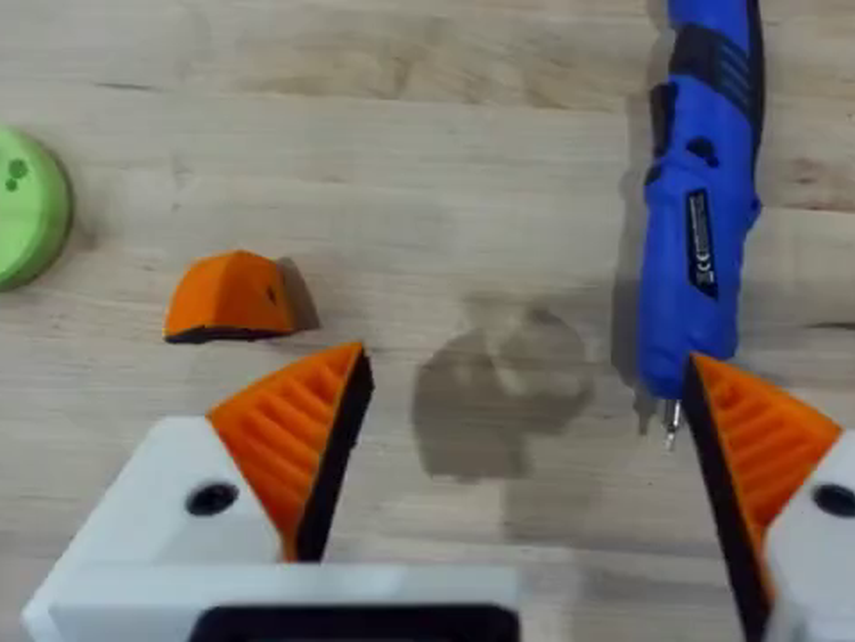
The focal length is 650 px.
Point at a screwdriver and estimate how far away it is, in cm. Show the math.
Pixel: (700, 188)
Opposite edges: (646, 207), (760, 212)
Apparent span = sqrt((760 - 646)^2 + (212 - 207)^2) = 114 px
Actual span: about 5.5 cm
Distance from the camera = focal length * actual span / apparent span = 650 * 5.5 / 114 = 31.4 cm
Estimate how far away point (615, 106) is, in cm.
34.4
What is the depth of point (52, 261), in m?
0.347
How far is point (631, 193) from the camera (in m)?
0.342
